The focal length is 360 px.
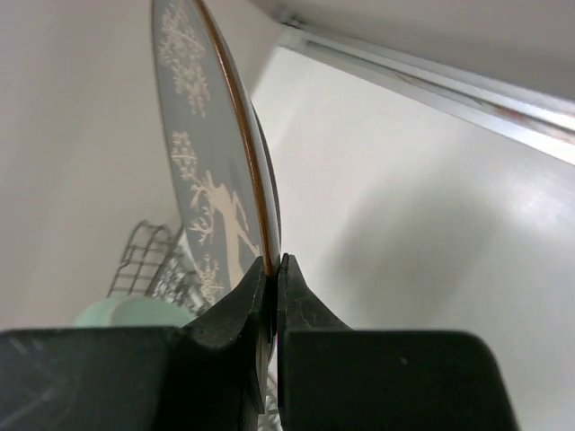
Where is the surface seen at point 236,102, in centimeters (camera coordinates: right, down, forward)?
(-1.9, -4.1, 12.5)

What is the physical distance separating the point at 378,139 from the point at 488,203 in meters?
0.136

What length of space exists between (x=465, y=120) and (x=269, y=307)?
300 millimetres

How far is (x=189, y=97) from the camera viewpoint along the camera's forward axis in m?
0.177

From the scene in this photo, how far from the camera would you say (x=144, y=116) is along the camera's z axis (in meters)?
0.570

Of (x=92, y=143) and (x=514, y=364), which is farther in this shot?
(x=92, y=143)

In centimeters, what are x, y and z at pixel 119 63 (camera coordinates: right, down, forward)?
(-24.8, -22.7, 51.6)

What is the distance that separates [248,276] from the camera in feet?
0.385

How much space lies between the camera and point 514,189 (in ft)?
0.913

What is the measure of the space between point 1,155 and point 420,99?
1.853ft

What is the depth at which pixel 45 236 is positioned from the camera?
591 mm

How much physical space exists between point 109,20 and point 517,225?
0.550 metres

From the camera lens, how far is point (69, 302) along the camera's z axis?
679mm

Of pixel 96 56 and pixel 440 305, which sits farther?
pixel 96 56

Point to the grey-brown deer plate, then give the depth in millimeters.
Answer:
(211, 180), 179 millimeters

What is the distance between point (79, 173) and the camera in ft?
1.861

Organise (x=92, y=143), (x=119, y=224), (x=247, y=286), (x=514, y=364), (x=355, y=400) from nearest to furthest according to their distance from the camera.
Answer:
(x=355, y=400)
(x=247, y=286)
(x=514, y=364)
(x=92, y=143)
(x=119, y=224)

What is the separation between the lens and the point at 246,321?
0.081 metres
